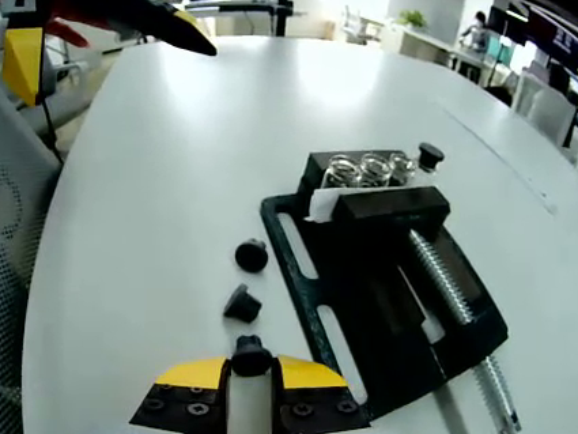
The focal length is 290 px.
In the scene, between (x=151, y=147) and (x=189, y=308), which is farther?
(x=151, y=147)

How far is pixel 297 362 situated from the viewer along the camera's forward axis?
10.4cm

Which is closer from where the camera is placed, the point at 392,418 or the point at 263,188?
the point at 392,418

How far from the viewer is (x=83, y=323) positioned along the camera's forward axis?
118mm

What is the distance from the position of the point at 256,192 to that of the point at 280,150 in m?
0.065

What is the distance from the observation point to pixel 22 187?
15.8cm

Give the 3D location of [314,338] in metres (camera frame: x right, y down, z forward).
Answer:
(0.014, 0.060, 0.136)

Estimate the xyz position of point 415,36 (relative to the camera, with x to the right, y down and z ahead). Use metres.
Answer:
(1.639, -2.171, 2.792)

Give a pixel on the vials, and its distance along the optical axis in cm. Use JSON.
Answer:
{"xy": [370, 166], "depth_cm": 17.0}

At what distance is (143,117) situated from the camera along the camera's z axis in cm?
27.5

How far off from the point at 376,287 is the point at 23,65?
0.197m

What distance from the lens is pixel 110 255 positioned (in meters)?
0.152

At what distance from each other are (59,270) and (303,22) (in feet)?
15.977

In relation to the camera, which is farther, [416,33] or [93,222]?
[416,33]

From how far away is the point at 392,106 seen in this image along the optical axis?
15.68 inches

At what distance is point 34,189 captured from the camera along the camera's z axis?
17.1 cm

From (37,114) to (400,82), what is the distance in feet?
5.130

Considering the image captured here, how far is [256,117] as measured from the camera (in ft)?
0.981
